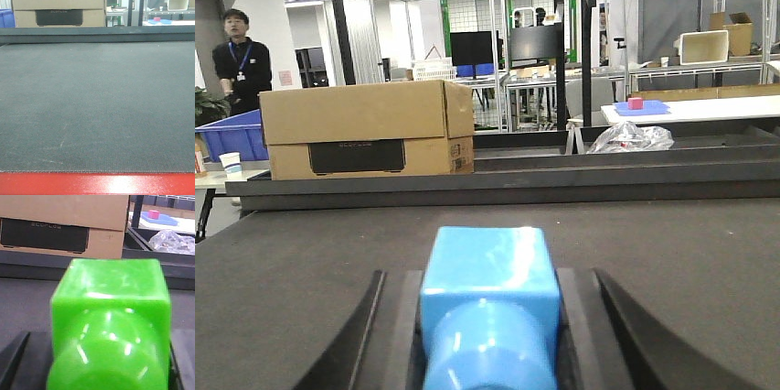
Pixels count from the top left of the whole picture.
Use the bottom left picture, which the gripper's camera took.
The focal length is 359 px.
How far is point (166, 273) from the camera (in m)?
1.05
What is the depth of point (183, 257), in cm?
133.6
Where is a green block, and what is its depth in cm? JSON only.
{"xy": [109, 304], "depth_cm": 9.2}
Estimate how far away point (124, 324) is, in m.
0.09
